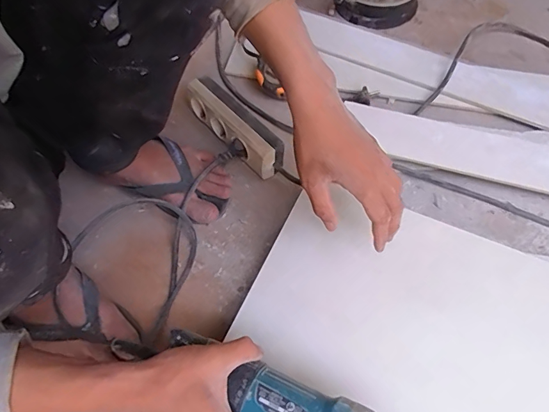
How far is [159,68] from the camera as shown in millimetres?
338

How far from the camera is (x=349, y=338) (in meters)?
0.46

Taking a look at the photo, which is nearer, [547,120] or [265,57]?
[265,57]

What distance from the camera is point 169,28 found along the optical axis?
0.29m

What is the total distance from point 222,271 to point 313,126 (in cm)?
25.9

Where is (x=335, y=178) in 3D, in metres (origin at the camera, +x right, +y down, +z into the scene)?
(0.058, -0.026, 0.393)

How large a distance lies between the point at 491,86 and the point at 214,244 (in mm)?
531

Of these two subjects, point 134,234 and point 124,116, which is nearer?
point 124,116

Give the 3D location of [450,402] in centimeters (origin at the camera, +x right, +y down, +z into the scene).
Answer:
(17.6, 19.7, 41.5)

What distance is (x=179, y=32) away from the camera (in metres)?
0.30

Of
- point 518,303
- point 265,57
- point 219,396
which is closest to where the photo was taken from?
point 219,396

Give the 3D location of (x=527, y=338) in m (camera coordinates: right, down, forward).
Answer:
(0.270, 0.141, 0.441)

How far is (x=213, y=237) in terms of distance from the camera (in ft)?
1.89

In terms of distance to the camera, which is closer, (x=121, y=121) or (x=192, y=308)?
(x=121, y=121)

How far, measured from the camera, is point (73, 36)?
29.0 cm

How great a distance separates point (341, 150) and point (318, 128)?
1.17 inches

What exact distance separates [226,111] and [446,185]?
343 millimetres

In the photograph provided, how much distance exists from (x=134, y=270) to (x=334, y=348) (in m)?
0.28

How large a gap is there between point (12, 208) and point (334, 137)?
0.908 ft

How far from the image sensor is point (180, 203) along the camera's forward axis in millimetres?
562

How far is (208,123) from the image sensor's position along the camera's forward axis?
0.67 meters

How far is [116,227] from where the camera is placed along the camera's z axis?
0.60m

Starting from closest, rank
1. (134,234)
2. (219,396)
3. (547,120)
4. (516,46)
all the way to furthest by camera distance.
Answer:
(219,396) → (134,234) → (547,120) → (516,46)
